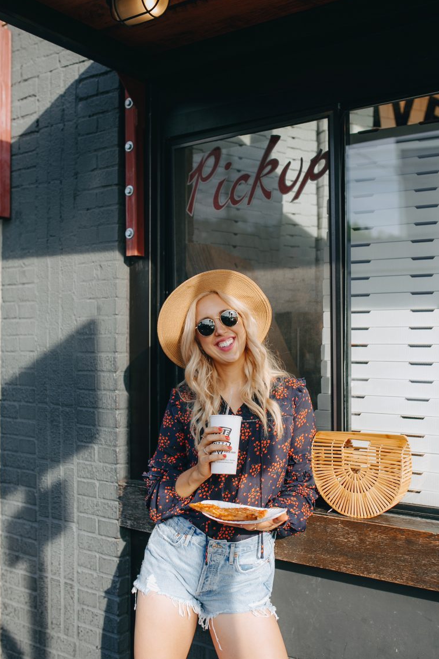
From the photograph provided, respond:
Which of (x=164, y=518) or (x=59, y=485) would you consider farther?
(x=59, y=485)

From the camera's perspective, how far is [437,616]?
93.4 inches

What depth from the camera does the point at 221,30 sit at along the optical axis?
2776 mm

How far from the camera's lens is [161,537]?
2.37 m

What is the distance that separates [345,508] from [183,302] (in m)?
1.10

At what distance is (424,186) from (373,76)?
528 millimetres

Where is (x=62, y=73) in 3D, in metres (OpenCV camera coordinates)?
(-0.89, -1.45, 3.47)

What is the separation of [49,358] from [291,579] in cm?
177

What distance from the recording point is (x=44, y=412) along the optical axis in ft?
11.4

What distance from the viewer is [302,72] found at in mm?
2805

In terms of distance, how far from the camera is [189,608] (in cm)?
224

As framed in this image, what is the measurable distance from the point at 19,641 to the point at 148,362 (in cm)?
185

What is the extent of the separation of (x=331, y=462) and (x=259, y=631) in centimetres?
72

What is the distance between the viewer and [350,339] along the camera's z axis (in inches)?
110

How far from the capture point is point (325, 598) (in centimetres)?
261

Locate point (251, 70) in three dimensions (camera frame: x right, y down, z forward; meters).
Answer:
(0.15, -1.24, 2.93)

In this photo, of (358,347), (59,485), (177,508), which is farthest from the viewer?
(59,485)

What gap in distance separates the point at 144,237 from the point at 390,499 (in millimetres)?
1766

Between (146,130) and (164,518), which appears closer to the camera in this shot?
(164,518)

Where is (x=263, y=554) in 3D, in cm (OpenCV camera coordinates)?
(16, 83, 225)

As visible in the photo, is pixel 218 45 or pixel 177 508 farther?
pixel 218 45

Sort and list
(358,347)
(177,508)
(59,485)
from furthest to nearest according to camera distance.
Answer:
(59,485) > (358,347) > (177,508)

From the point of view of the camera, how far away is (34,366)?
354cm
